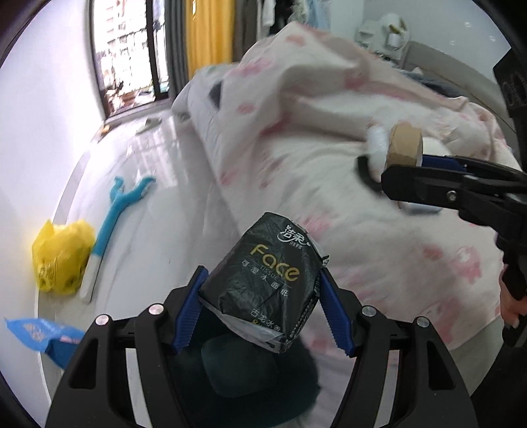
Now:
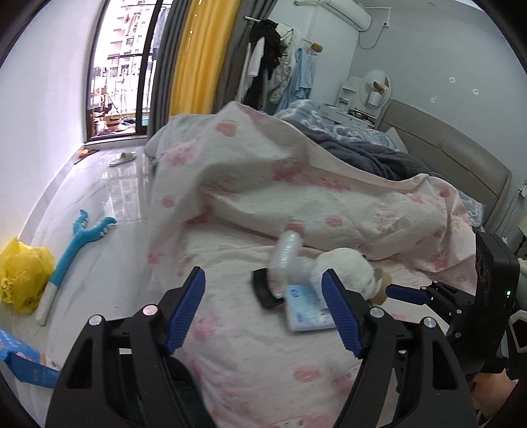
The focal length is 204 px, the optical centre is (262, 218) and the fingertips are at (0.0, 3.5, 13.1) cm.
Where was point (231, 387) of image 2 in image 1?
[360, 287]
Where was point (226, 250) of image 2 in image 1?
[317, 147]
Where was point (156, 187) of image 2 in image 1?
[227, 101]
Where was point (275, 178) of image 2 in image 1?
[345, 87]
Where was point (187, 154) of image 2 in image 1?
[260, 64]
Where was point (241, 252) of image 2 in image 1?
[332, 148]
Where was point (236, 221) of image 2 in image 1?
[317, 124]
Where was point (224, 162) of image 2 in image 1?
[304, 65]
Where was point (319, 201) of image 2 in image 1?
[389, 107]
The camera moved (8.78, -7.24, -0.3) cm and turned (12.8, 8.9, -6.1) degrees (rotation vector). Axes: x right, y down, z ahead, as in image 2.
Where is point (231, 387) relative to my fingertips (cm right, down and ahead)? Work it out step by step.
Same point in image 1: (360, 287)
Lens distortion: too large to triangulate
Depth by eye ≈ 15.8 cm
Right of the camera ≈ -3.3 cm
Down from the camera ≈ 18.0 cm
Offset = (right, down, depth) − fingertips = (-3.3, 18.0, 15.8) − (0.0, 3.5, 13.1) = (-3.3, 14.5, 2.7) cm
Between the fingers? no
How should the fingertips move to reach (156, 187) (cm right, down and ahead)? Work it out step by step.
Same point in image 1: (227, 101)
Lens distortion: too large to triangulate
Depth by eye ≈ 29.2 cm
Right of the camera ≈ -16.9 cm
Down from the camera ≈ -4.9 cm
Offset = (right, down, depth) − fingertips = (-16.9, -4.9, 29.2) − (0.0, 3.5, 13.1) = (-16.9, -8.4, 16.1) cm
Between the fingers? no
